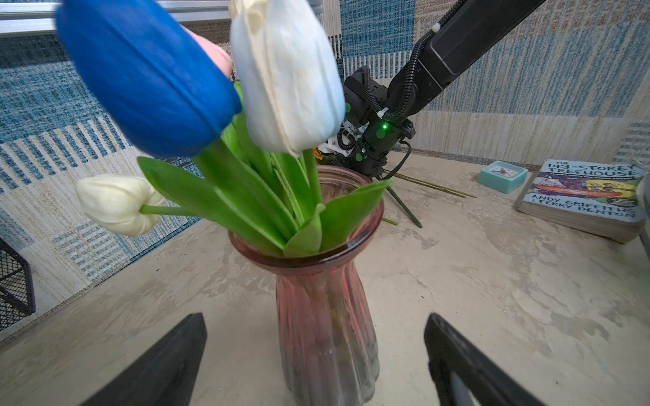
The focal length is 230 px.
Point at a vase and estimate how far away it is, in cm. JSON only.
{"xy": [326, 329], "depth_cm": 16.6}
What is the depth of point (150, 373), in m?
0.06
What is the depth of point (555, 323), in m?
0.26
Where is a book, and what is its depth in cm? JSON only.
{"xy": [581, 195], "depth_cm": 38.9}
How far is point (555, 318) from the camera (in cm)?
26.9
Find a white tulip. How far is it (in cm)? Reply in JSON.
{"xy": [285, 62], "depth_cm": 6.0}
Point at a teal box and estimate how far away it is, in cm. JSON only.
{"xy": [502, 176], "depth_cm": 46.4}
